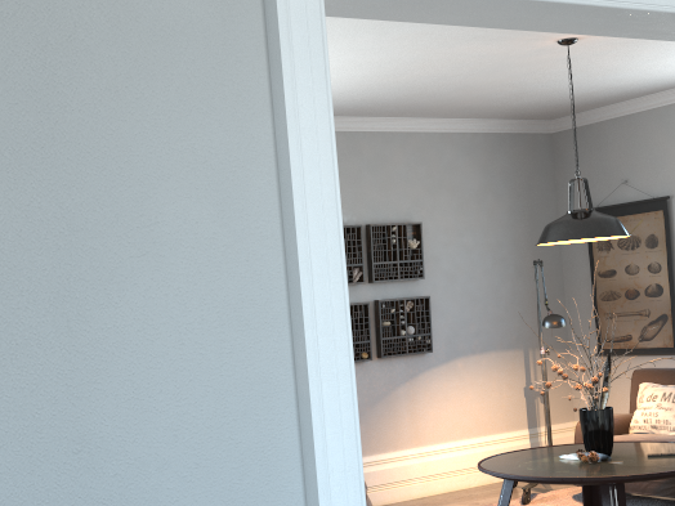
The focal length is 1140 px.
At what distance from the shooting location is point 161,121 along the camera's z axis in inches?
82.4

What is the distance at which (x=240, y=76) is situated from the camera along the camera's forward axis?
2.20m

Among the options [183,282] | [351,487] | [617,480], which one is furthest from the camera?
[617,480]

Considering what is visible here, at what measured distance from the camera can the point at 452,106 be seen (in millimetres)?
8087

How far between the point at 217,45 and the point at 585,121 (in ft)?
23.5

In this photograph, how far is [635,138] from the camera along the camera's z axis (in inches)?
340

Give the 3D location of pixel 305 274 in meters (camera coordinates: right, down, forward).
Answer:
(-0.06, 0.04, 2.19)

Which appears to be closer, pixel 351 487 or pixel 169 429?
pixel 169 429

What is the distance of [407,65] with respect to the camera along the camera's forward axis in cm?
654

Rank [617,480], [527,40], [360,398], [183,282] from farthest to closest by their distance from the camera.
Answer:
[360,398], [527,40], [617,480], [183,282]

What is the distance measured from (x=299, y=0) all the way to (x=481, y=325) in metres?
6.64

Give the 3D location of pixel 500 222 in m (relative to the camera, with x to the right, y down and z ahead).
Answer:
(1.24, -0.23, 8.92)

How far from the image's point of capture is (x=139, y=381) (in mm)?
2018

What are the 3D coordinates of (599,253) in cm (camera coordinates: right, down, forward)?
(198, 1, 889)

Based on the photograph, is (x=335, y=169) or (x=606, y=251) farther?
(x=606, y=251)

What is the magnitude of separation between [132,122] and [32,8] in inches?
10.2

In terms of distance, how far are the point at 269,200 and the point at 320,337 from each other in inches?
11.2

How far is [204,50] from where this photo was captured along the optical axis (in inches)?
85.0

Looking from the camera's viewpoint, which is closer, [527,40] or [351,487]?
[351,487]

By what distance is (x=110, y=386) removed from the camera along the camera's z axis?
1.99 meters

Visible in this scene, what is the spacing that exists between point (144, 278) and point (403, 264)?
250 inches

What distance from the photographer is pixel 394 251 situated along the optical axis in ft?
27.1

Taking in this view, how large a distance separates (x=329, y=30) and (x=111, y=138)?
363cm
